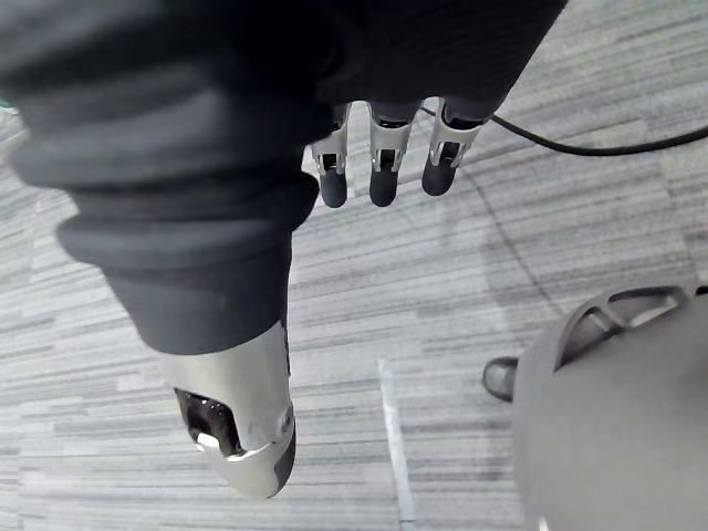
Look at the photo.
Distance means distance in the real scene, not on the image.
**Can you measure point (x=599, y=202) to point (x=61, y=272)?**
130.0 cm

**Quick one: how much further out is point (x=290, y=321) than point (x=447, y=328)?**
10.2 cm

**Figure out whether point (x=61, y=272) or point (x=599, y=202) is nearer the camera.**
point (x=599, y=202)

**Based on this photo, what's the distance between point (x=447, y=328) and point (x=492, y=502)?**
26.5 cm

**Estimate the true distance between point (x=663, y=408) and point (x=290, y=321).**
58.4 cm

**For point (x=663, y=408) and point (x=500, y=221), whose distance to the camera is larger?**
point (x=500, y=221)

